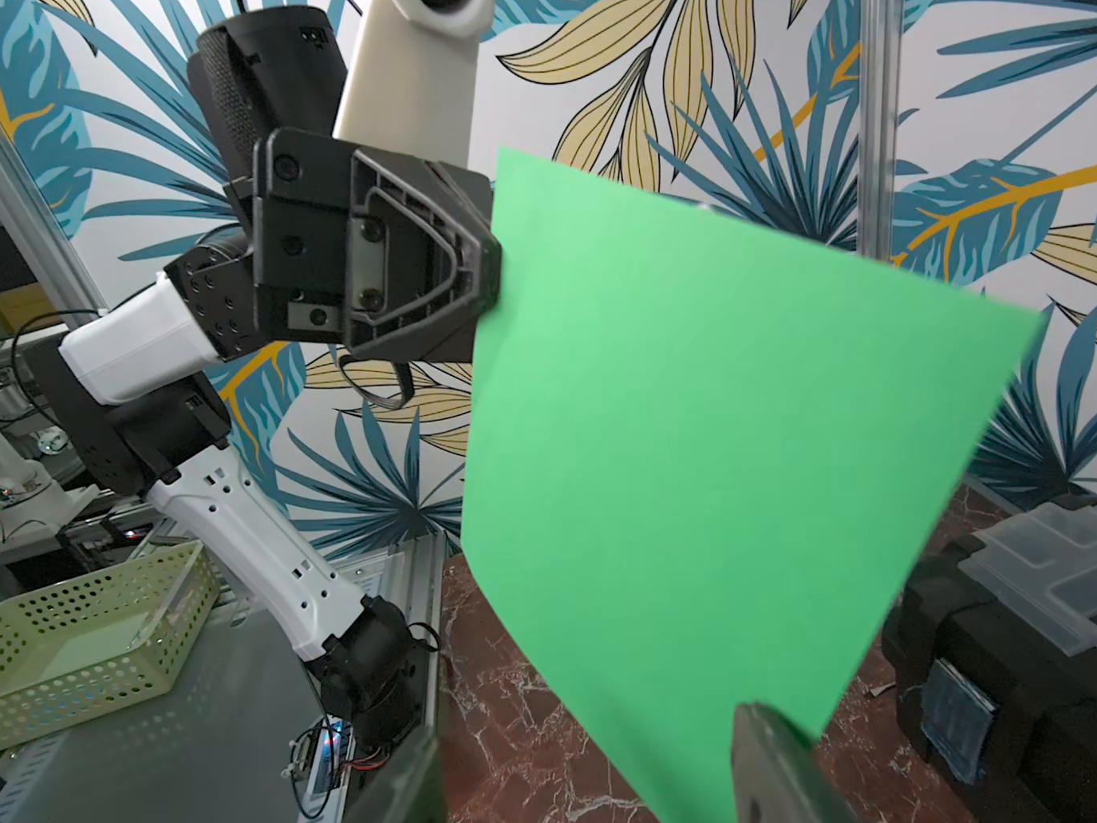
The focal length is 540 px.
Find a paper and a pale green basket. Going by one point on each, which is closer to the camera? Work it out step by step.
Paper: pixel (737, 395), depth: about 8.8 cm
Pale green basket: pixel (67, 624), depth: about 81.0 cm
Depths: 8.8 < 81.0
Answer: paper
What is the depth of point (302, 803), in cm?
52.5
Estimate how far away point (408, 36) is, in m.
0.182
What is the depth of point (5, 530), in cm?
104.7
